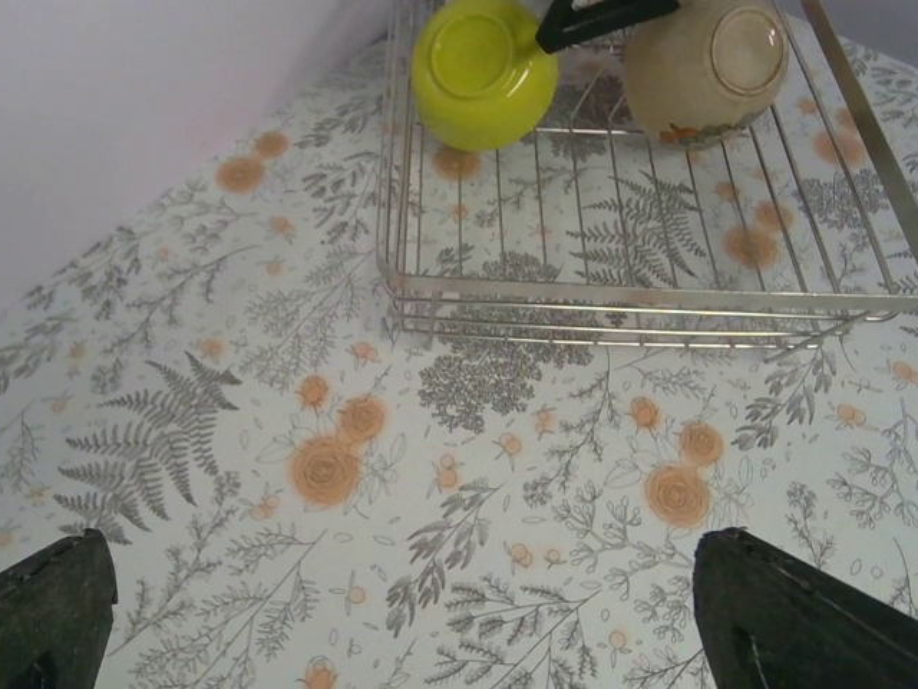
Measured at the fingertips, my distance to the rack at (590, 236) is 43.3 cm.
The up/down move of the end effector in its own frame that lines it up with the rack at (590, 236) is 5.7 cm down.
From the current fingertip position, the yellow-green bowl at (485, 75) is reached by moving 6.1 cm right, 5.8 cm up and 39.9 cm forward.
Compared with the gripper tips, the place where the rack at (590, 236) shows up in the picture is higher.
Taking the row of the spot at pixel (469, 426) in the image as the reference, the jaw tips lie below it.
